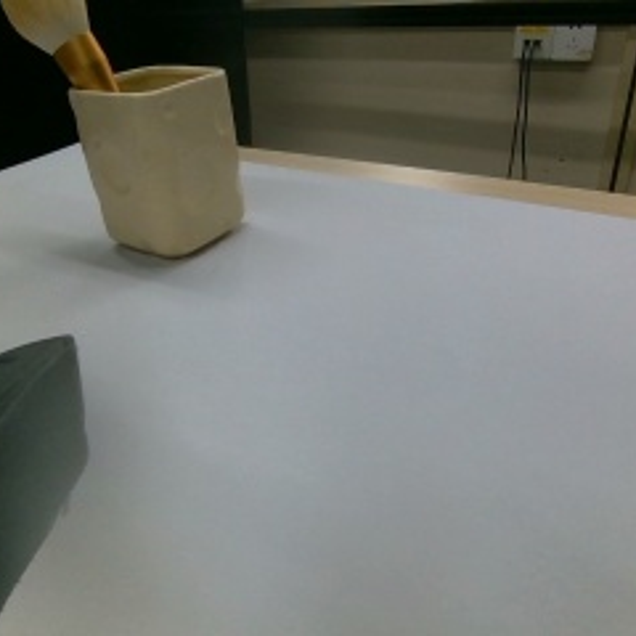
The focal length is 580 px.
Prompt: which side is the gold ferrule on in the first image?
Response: left

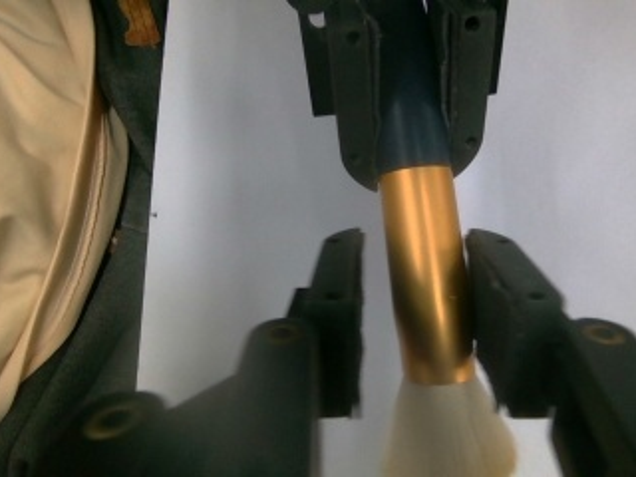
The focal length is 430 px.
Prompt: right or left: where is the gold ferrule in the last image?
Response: right

